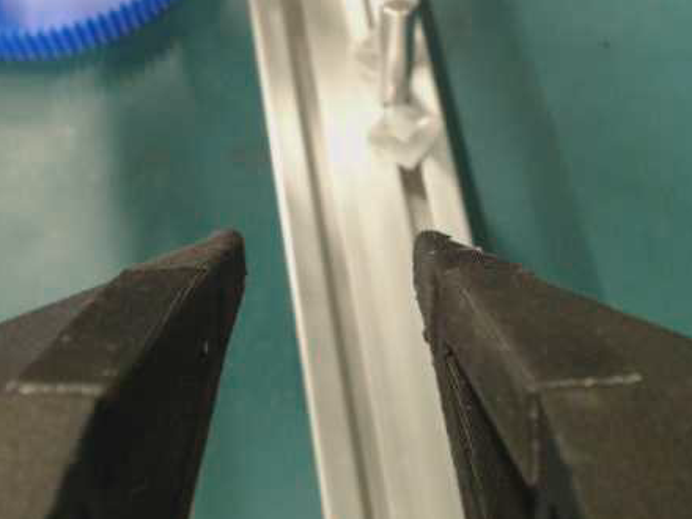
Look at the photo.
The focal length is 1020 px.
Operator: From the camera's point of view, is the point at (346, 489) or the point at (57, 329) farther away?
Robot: point at (346, 489)
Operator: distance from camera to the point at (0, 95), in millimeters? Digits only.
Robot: 388
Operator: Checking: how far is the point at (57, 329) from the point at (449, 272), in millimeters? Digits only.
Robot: 56
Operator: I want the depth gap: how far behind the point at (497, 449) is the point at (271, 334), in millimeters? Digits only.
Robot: 218
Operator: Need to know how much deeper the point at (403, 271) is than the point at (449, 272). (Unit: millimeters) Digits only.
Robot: 198
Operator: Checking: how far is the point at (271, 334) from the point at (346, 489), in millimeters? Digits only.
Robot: 62
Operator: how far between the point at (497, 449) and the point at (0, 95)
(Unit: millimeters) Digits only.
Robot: 315
